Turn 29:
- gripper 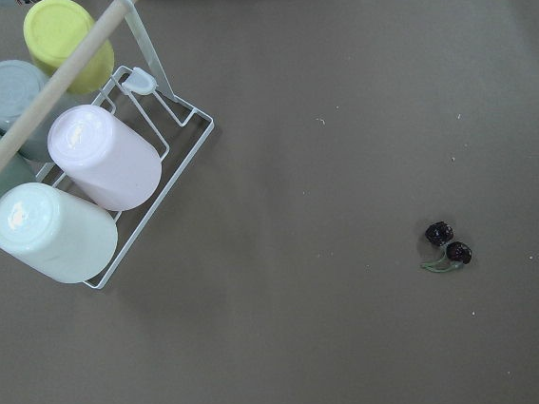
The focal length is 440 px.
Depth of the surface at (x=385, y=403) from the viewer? In this image, the depth of the surface at (x=385, y=403) is roughly 453 mm.
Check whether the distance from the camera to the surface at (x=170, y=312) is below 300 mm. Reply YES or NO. NO
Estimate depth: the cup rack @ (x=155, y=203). The cup rack @ (x=155, y=203) lies at roughly 497 mm from the camera.
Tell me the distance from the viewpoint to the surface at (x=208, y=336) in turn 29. The range from the camera to the surface at (x=208, y=336) in turn 29 is 466 mm.
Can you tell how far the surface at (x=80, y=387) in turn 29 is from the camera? The surface at (x=80, y=387) in turn 29 is at a depth of 452 mm.
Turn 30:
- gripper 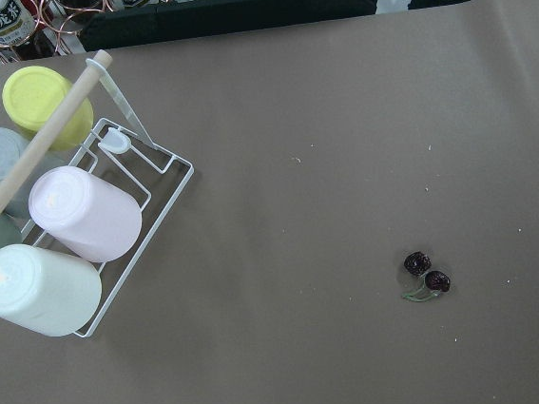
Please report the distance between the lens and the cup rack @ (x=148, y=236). The estimated depth of the cup rack @ (x=148, y=236) from the camera is 513 mm.
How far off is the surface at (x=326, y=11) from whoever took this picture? The distance from the camera to the surface at (x=326, y=11) is 593 mm.
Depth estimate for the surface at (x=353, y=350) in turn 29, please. The camera is separated from the surface at (x=353, y=350) in turn 29 by 465 mm.
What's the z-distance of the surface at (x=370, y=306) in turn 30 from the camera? The scene depth at the surface at (x=370, y=306) in turn 30 is 495 mm.
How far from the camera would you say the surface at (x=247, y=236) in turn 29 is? The surface at (x=247, y=236) in turn 29 has a depth from the camera of 493 mm.
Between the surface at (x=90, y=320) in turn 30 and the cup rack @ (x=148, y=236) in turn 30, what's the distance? The surface at (x=90, y=320) in turn 30 and the cup rack @ (x=148, y=236) in turn 30 are 111 mm apart.
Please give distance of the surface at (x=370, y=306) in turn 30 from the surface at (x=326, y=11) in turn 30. Measured in 3D, the distance from the surface at (x=370, y=306) in turn 30 to the surface at (x=326, y=11) in turn 30 is 386 mm.
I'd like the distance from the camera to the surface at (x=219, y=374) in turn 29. Along the camera's viewing axis, the surface at (x=219, y=374) in turn 29 is 457 mm out.
